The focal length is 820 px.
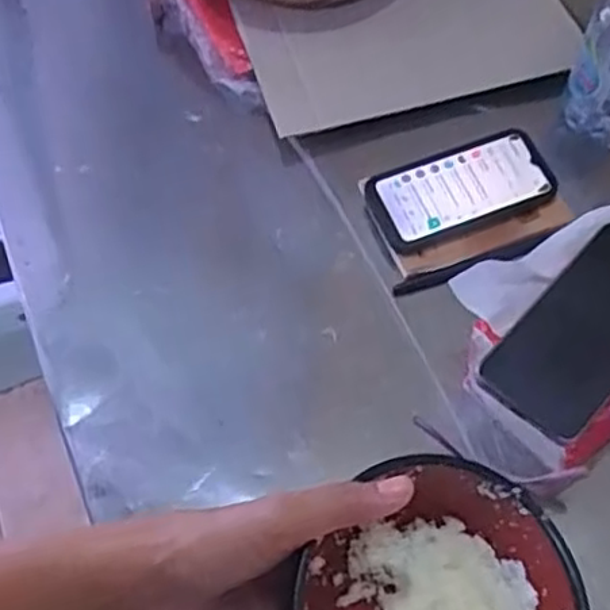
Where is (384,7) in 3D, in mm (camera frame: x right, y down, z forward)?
(81, -301, 827)

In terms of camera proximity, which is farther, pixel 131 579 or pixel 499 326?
pixel 499 326

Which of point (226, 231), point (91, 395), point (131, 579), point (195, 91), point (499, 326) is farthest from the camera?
point (195, 91)

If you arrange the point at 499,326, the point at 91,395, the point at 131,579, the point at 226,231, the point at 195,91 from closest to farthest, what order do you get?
the point at 131,579
the point at 499,326
the point at 91,395
the point at 226,231
the point at 195,91

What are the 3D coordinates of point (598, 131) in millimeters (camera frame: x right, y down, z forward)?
(274, -161, 757)

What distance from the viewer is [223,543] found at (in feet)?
1.129

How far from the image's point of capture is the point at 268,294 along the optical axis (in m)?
0.670

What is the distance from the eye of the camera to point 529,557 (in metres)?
0.401

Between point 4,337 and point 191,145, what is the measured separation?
0.934m

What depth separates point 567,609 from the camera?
38.2 centimetres

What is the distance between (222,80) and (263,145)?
0.088 metres

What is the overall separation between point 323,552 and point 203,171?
0.442 m

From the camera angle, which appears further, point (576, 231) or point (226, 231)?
point (226, 231)

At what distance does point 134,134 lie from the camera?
77.9 cm

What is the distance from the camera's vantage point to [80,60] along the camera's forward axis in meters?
0.860

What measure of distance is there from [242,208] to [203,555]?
431 millimetres

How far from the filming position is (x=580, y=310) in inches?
22.05

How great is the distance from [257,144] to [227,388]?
25.7cm

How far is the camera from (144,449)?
626mm

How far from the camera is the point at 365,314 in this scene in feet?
2.168

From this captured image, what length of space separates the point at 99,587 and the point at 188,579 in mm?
37

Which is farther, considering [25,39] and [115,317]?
[25,39]

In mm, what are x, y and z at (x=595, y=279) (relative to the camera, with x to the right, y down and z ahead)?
(206, -18, 574)
